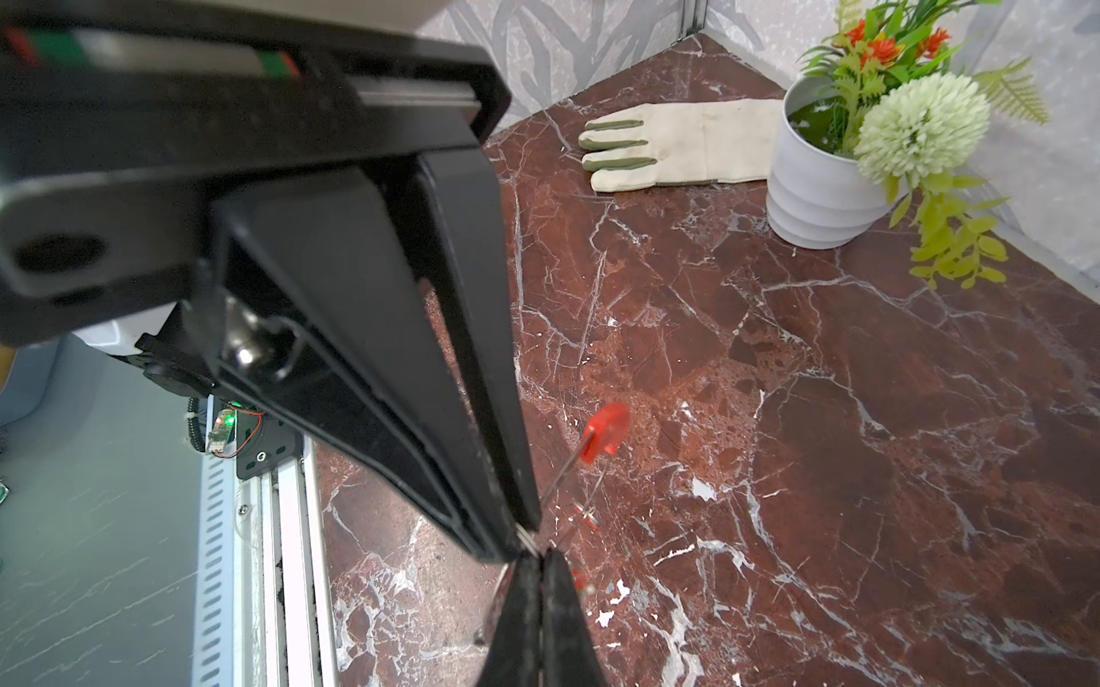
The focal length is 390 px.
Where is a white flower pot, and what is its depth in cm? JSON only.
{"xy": [827, 204], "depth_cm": 34.3}
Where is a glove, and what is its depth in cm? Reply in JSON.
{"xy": [666, 144], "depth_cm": 49.7}
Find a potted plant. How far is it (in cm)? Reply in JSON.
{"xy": [884, 125], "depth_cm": 26.2}
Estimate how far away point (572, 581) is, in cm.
7.9
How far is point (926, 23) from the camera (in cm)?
28.4
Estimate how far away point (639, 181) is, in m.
0.484
